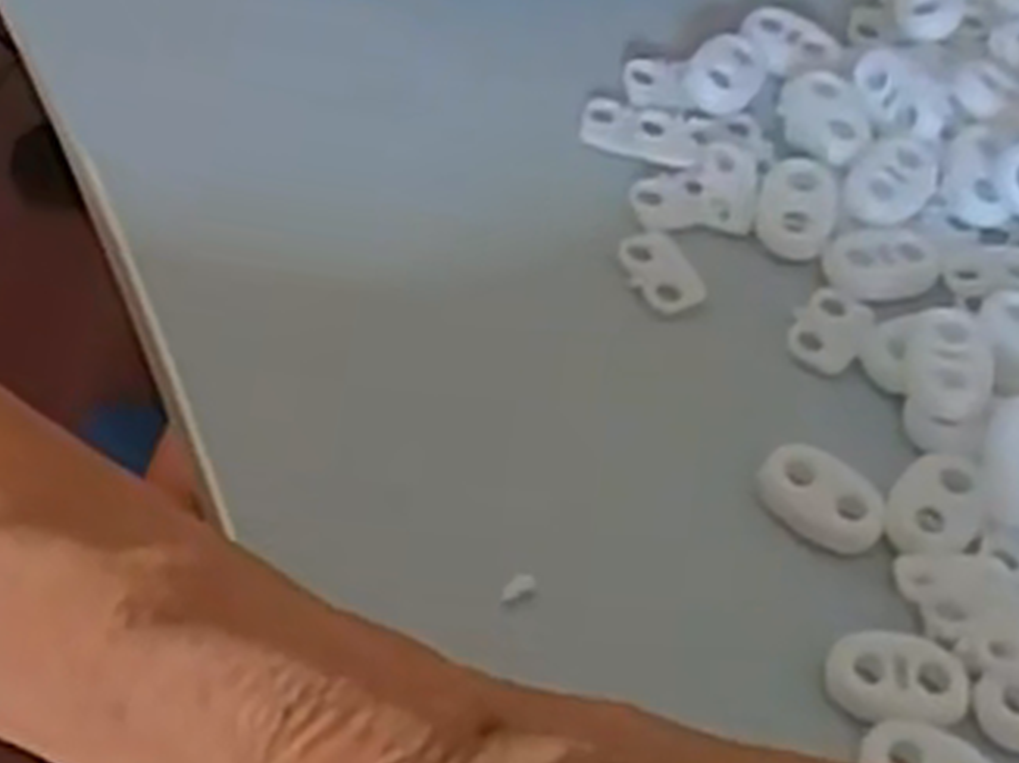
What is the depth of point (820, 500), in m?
0.30
